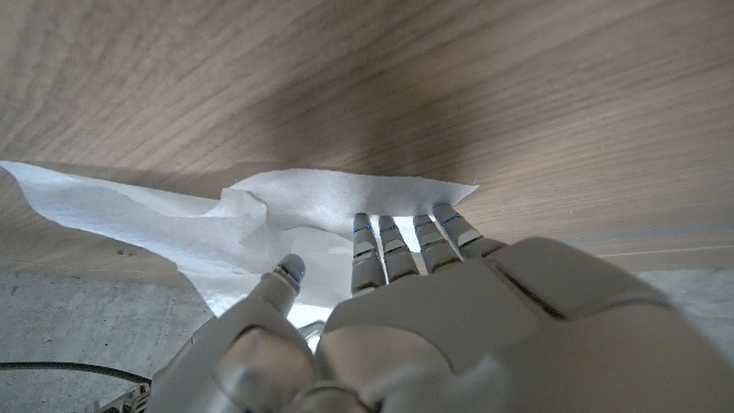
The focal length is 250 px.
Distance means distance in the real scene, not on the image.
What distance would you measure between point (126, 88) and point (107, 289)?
89.3 cm

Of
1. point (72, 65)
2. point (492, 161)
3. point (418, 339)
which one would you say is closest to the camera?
point (418, 339)

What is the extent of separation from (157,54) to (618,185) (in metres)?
0.229

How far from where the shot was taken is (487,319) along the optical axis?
2.22 inches

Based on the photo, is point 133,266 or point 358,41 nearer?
point 358,41

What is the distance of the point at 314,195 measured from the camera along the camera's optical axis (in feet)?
0.449

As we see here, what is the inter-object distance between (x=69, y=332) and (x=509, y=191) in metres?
0.972

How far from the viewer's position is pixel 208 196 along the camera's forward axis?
156 mm

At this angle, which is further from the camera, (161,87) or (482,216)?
(482,216)

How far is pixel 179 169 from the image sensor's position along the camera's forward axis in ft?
0.421

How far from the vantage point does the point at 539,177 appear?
0.140 m

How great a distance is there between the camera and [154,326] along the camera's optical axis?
76.6cm

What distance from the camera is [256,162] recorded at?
121 mm

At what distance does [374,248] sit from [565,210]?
0.546ft

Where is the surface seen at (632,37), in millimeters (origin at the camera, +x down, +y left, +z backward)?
(-43, -72, -68)

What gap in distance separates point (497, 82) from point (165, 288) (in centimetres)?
101.7

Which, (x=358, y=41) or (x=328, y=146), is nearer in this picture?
(x=358, y=41)

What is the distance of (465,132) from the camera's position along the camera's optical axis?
0.332 feet

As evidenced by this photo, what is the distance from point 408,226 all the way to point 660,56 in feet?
0.376

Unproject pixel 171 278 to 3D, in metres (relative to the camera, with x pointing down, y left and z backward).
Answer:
(0.144, 0.460, -0.618)

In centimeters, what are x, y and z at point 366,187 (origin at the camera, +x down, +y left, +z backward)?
(-1.2, -0.3, -13.3)

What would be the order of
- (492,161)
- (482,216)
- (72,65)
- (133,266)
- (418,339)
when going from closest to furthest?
(418,339) < (72,65) < (492,161) < (482,216) < (133,266)

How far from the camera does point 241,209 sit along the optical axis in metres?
0.144
